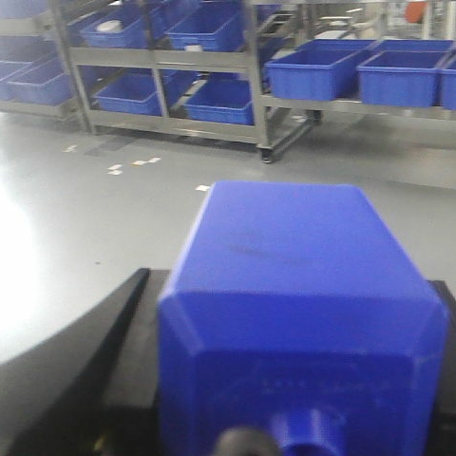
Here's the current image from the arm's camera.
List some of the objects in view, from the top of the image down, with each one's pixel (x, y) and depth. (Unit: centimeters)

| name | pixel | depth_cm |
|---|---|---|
| blue storage bin | [215, 26] | 269.5 |
| blue storage bin | [133, 36] | 270.3 |
| blue storage bin | [330, 45] | 265.5 |
| metal shelf rack | [246, 61] | 240.0 |
| blue storage bin | [309, 73] | 220.7 |
| blue storage bin | [388, 78] | 204.2 |
| blue storage bin | [47, 84] | 303.5 |
| blue storage bin | [133, 93] | 312.3 |
| blue storage bin | [218, 101] | 287.5 |

